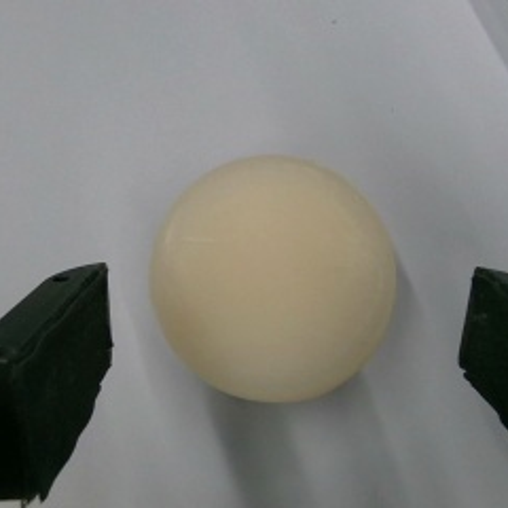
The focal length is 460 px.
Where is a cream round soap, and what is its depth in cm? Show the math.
Location: (274, 280)
Edge pixels: (273, 157), (273, 401)
Apparent span = 401 - 157 = 244 px
Physical span ≈ 6.4 cm
Distance from the camera = focal length · physical span / apparent span = 460 · 6.4 / 244 = 12.1 cm
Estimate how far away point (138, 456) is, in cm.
14.1
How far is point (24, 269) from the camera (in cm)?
15.6
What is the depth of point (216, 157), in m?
0.162
